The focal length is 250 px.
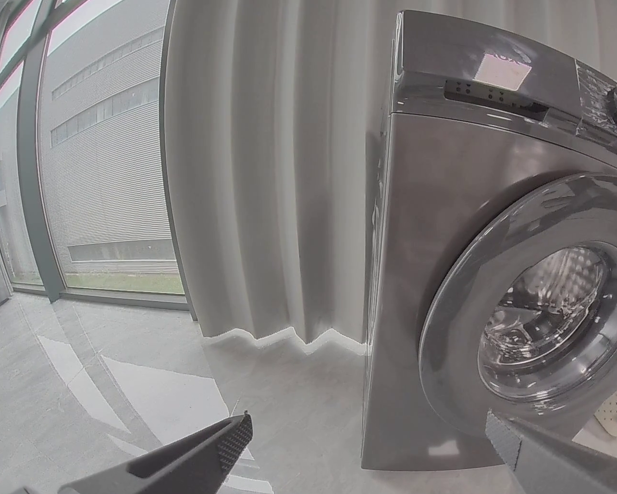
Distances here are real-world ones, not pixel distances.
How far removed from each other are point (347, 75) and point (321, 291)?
2.319ft

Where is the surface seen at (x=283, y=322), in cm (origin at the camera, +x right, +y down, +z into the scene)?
(-11.0, 30.6, 100.8)

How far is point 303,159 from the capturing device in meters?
0.77

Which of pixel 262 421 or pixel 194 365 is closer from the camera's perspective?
pixel 262 421

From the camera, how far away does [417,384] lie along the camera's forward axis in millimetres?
327

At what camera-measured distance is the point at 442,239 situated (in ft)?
0.86

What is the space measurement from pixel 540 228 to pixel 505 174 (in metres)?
0.07

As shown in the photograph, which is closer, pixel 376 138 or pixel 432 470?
pixel 432 470

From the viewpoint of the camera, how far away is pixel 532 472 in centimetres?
3.6

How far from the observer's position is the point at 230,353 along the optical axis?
94.7 centimetres

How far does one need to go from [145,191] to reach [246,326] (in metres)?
0.80

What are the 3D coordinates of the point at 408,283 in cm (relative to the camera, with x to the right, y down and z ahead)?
(12.1, 4.2, 28.6)

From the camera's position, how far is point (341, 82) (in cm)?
69.9

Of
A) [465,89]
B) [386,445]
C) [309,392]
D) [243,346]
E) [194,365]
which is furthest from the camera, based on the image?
[243,346]

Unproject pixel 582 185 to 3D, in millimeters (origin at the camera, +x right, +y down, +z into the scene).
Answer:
(305, -90, 181)

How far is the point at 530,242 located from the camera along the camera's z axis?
0.21 meters

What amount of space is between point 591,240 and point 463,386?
11.04 inches

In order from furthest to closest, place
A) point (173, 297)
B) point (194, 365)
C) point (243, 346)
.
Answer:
point (173, 297) → point (243, 346) → point (194, 365)

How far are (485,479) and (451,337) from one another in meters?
0.53

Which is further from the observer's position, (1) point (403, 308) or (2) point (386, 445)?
(2) point (386, 445)

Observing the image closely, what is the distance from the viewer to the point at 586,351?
254mm

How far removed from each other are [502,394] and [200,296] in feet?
3.36

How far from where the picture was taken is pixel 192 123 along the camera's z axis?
0.81 m
